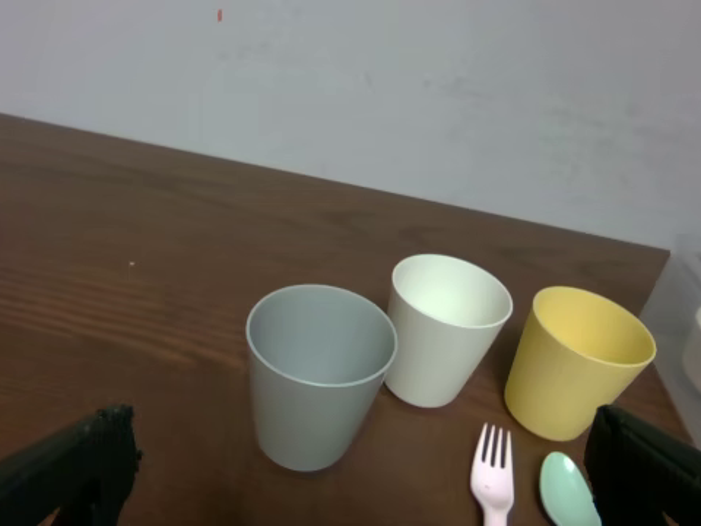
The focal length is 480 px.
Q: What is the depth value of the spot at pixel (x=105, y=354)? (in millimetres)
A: 310 mm
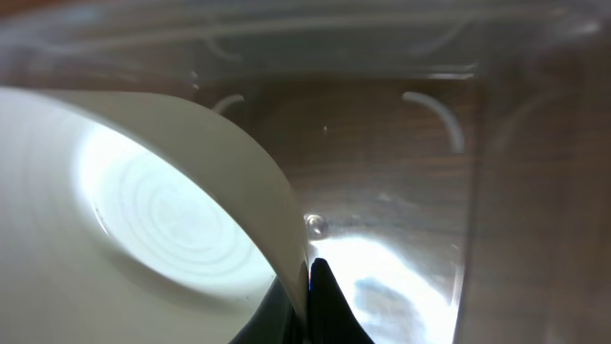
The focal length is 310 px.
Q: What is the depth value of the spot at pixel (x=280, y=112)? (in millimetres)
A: 171 mm
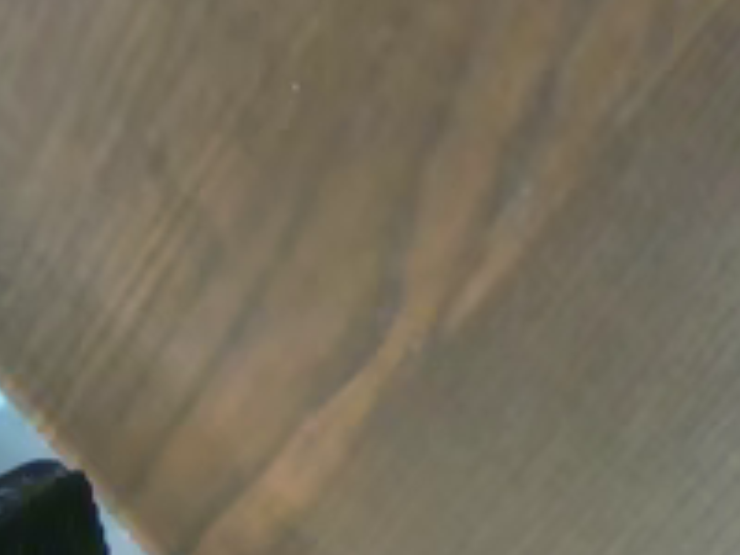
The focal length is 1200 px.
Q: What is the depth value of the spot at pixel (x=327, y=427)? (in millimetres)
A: 359 mm
